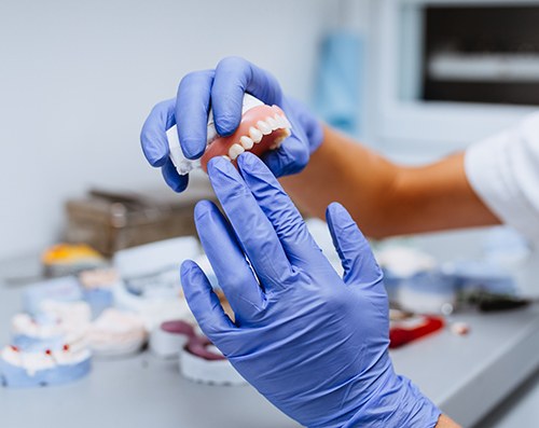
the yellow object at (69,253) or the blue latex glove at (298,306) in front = The blue latex glove
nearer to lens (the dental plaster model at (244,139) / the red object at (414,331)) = The dental plaster model
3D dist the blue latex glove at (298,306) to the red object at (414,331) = 9.6 in
